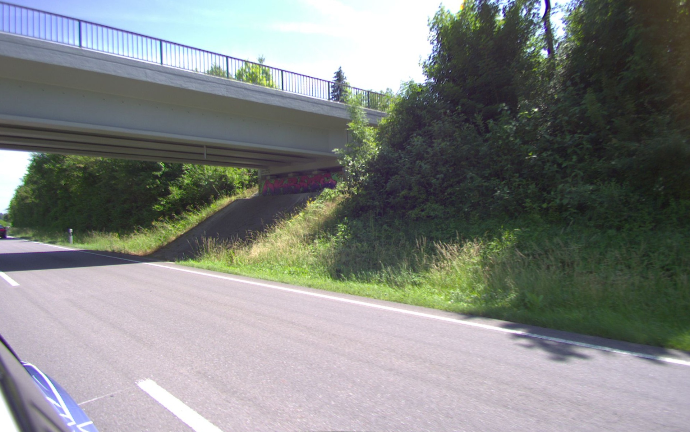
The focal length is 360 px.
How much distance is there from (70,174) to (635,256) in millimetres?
48293

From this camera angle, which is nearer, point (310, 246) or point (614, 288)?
point (614, 288)

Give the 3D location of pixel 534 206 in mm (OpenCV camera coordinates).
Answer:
(5601, -226, 10308)

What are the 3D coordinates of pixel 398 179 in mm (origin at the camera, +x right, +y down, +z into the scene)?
(2007, -1150, 12208)

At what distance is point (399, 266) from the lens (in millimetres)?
9209

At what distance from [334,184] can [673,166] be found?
1413cm

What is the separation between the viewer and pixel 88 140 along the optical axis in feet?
49.1

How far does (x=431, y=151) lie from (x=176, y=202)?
20705 millimetres

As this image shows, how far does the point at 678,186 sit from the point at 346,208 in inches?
367

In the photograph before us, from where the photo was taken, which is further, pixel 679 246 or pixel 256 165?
pixel 256 165

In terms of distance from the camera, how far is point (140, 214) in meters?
28.8

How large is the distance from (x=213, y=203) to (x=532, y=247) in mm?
22374

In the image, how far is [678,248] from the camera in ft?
23.4

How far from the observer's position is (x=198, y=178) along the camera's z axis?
88.9 ft

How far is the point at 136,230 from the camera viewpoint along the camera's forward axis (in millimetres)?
29860

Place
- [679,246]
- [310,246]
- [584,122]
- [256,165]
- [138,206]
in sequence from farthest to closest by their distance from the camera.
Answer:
1. [138,206]
2. [256,165]
3. [310,246]
4. [584,122]
5. [679,246]

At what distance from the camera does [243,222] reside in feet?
66.3

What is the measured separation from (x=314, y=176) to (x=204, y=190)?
9.87 m

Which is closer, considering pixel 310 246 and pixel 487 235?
pixel 487 235

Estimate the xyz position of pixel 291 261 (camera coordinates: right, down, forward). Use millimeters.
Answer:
(-1502, 1422, 11265)

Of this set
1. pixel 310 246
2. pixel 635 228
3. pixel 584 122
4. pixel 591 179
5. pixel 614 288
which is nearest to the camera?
pixel 614 288

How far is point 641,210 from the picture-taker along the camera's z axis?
8403 millimetres

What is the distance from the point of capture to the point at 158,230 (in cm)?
2235
